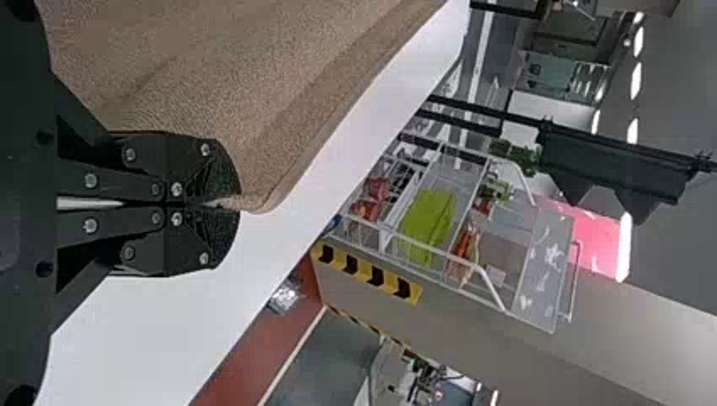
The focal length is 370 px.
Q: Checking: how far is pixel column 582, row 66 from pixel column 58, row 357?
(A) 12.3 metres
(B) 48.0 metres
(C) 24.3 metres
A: A
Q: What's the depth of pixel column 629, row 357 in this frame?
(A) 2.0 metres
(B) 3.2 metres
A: A
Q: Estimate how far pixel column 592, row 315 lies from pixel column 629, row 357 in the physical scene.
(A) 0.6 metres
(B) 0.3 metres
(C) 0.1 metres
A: B
